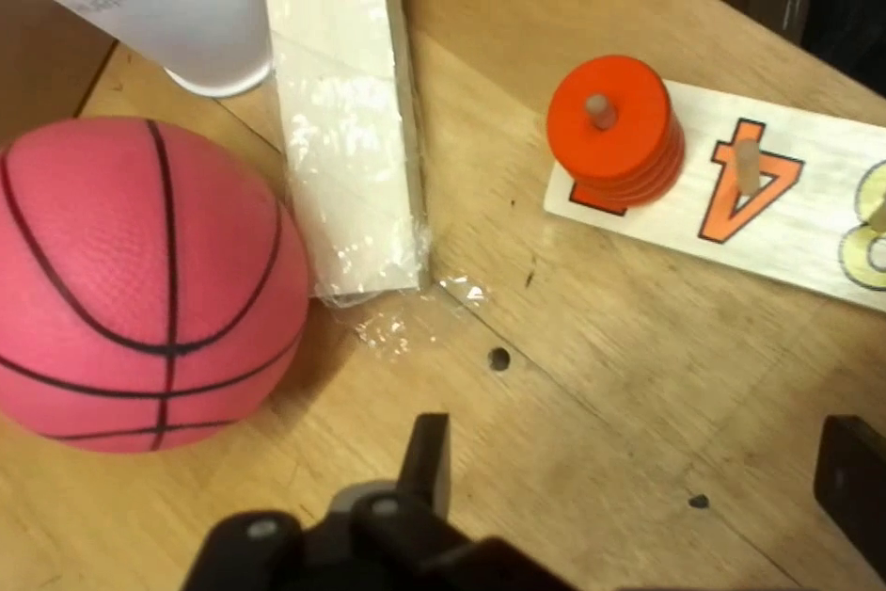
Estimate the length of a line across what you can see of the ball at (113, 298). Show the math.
Real size ≈ 10.8 cm
Edge pixels: (65, 444), (171, 125)
Size in the image = √((171 − 65)² + (444 − 125)²) = 336 px
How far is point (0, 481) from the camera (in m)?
0.36
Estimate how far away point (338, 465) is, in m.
0.29
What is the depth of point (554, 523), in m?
0.26
